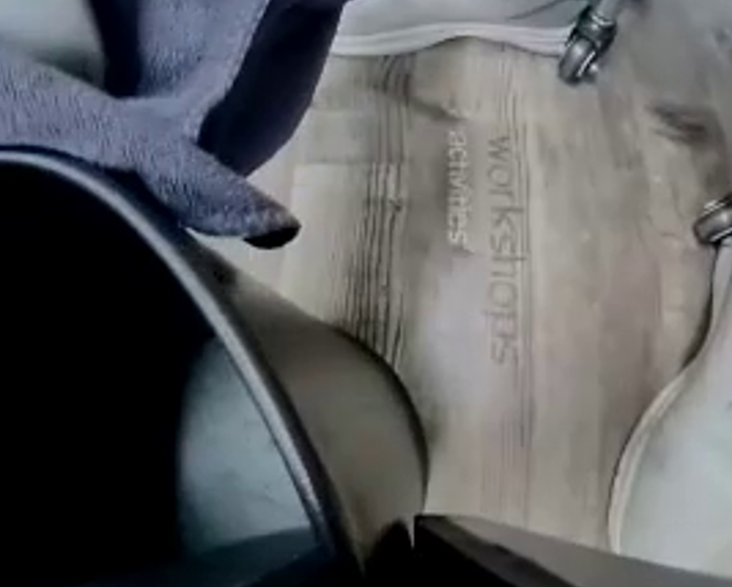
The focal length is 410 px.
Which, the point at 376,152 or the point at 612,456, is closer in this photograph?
the point at 612,456

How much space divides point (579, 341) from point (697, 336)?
10.2cm

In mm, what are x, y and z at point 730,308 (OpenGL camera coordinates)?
(247, -8, -222)

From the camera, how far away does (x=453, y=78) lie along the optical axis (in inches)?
13.65

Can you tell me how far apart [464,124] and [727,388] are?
282 millimetres

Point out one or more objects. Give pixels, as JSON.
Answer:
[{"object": "black trash bin", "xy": [261, 393]}]

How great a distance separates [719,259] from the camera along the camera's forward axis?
0.265 m

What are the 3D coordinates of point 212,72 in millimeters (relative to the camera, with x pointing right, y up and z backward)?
(-39, 55, -95)

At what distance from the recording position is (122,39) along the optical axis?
0.090 meters

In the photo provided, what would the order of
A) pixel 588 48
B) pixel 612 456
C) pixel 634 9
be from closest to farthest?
1. pixel 612 456
2. pixel 588 48
3. pixel 634 9

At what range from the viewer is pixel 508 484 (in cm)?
26.6

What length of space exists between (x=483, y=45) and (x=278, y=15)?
0.322 metres

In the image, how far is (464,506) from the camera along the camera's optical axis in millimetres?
268

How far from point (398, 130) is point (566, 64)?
0.533 ft

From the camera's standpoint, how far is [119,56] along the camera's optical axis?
0.091 m

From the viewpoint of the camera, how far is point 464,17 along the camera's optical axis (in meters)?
0.325

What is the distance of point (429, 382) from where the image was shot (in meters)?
0.292

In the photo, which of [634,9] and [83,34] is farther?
[634,9]
